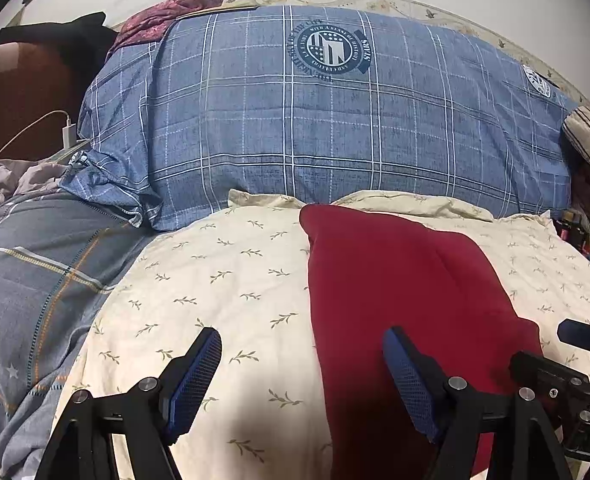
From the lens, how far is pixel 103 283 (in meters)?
0.31

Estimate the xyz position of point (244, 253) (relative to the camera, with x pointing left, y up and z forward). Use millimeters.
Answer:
(64, -17, 336)

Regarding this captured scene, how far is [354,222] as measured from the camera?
25.7 cm

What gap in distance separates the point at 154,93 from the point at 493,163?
0.71m

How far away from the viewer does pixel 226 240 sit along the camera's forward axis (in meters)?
0.37

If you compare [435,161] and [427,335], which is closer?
[427,335]

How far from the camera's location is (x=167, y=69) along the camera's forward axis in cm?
41.4

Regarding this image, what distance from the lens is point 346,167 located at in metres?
0.45

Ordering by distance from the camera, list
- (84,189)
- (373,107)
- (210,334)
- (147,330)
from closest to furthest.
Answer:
(210,334)
(147,330)
(84,189)
(373,107)

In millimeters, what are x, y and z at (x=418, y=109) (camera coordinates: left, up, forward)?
(-234, 255, 428)

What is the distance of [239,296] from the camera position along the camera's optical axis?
0.883ft

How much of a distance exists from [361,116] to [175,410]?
49.2 centimetres

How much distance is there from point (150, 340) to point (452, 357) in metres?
0.25

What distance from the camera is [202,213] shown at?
473mm

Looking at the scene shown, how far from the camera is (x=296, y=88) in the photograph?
0.42 metres

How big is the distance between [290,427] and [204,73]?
55.1 centimetres

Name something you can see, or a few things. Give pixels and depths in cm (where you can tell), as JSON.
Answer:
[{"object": "big blue plaid pillow", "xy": [333, 126], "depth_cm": 43.9}, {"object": "grey striped quilt", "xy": [21, 293]}, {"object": "cream pillow", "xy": [221, 293], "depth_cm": 27.4}]

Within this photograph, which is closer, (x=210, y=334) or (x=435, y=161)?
(x=210, y=334)
